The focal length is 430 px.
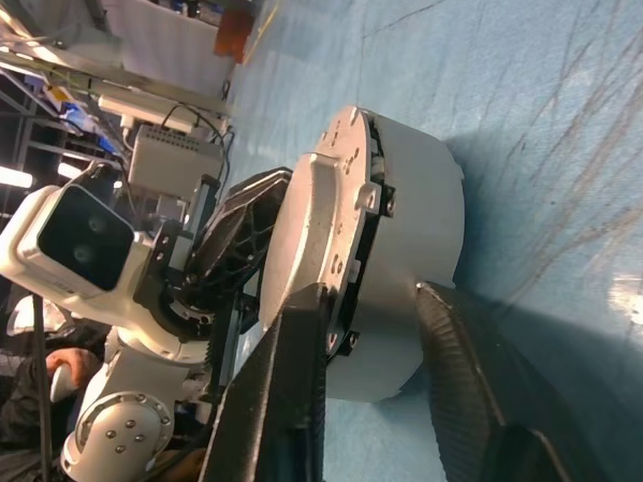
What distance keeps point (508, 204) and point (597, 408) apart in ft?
0.176

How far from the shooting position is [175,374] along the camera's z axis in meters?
0.255

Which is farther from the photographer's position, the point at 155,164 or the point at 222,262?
the point at 155,164

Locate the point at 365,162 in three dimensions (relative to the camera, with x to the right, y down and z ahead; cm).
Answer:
(1.1, -1.9, 10.2)

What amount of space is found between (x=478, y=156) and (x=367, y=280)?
61 millimetres

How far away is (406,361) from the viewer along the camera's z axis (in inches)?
4.19

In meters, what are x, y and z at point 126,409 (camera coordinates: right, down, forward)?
(-0.114, 0.099, 0.245)

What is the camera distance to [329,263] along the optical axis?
105 mm

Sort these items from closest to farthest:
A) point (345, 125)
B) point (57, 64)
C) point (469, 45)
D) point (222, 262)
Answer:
point (345, 125), point (469, 45), point (222, 262), point (57, 64)

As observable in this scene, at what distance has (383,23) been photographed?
0.747 ft

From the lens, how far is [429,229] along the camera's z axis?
101 mm

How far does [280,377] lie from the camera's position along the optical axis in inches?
2.62

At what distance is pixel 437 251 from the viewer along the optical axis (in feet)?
0.331

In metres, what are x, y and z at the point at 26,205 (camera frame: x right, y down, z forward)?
(-0.122, -0.015, 0.175)

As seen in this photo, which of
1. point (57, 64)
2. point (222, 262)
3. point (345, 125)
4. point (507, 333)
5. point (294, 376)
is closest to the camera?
point (294, 376)

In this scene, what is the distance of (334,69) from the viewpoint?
0.966 feet

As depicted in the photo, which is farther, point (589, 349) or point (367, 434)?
point (367, 434)

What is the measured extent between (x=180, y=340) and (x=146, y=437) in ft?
0.331

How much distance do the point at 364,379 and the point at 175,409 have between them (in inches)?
8.01

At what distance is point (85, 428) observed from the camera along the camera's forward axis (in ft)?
0.803

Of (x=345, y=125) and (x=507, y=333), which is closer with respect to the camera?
(x=507, y=333)

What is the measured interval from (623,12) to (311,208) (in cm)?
8.3

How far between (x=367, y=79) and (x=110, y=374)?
0.224 meters
